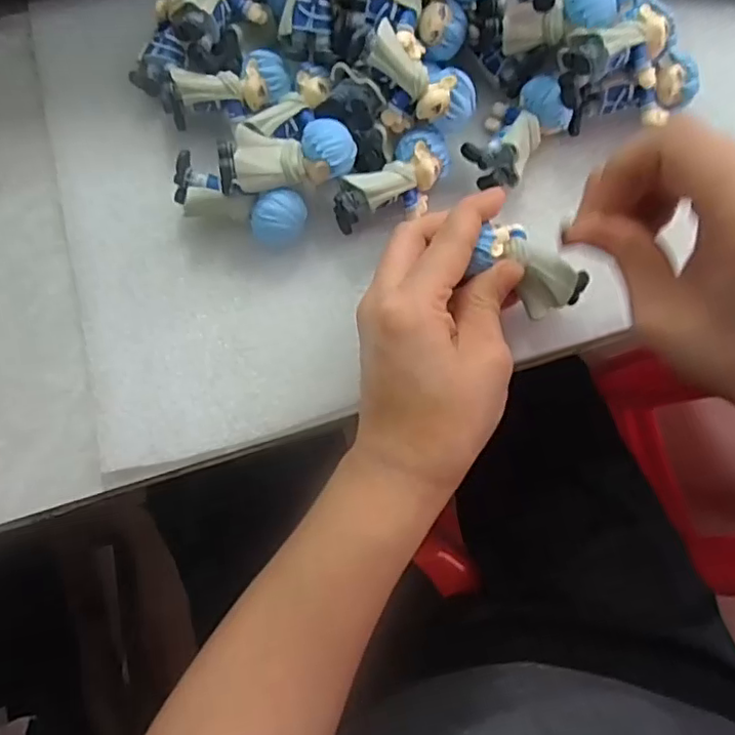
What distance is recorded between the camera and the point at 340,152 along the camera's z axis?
0.27 metres

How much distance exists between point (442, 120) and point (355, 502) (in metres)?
0.17

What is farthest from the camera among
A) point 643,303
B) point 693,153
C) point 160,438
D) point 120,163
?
point 120,163

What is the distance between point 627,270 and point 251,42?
215 millimetres

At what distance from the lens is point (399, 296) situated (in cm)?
23.4

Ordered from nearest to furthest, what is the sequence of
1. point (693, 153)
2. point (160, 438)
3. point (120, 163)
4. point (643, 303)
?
point (693, 153)
point (643, 303)
point (160, 438)
point (120, 163)

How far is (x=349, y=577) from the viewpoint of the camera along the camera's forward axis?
0.803 feet

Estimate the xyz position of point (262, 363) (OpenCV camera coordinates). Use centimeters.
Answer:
(-4.9, -0.2, 28.8)

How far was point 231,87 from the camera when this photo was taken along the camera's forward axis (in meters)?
0.29

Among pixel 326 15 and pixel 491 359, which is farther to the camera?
pixel 326 15

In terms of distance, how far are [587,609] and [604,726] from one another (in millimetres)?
141

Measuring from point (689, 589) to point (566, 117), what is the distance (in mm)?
339

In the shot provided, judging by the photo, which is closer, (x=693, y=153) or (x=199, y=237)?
(x=693, y=153)

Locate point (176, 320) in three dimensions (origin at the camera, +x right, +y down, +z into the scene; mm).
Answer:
(-92, -23, 293)

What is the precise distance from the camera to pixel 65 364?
0.946 ft

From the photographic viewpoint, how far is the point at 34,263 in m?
0.30

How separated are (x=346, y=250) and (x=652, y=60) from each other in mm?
167

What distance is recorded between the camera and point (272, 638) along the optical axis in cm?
24.9

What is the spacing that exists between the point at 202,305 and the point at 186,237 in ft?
0.12

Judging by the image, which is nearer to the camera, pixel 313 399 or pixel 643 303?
pixel 643 303

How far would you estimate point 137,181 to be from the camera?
306mm

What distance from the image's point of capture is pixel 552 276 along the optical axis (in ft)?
0.88

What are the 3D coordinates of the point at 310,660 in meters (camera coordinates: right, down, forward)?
(-0.023, 0.113, 0.246)
